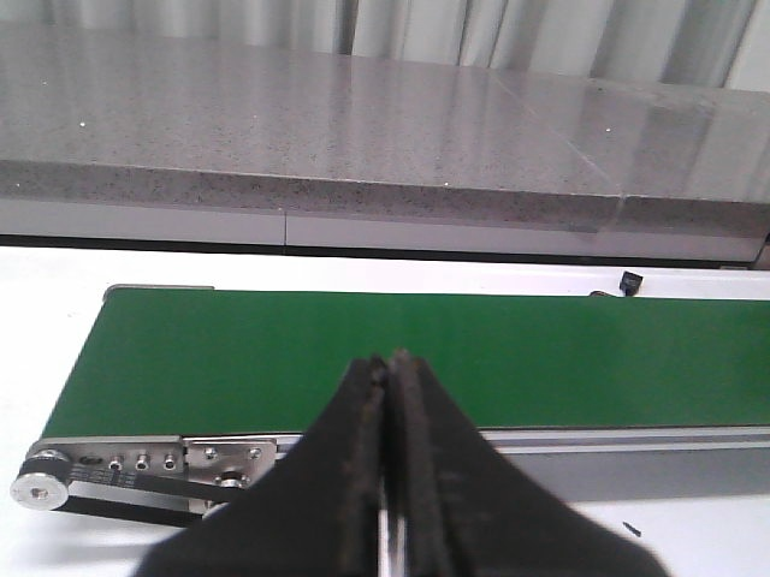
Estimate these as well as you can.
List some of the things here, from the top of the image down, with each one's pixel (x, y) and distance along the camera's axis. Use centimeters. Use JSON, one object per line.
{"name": "small black plastic part", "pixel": [631, 283], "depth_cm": 66.8}
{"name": "green rectangular board", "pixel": [152, 362], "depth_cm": 38.7}

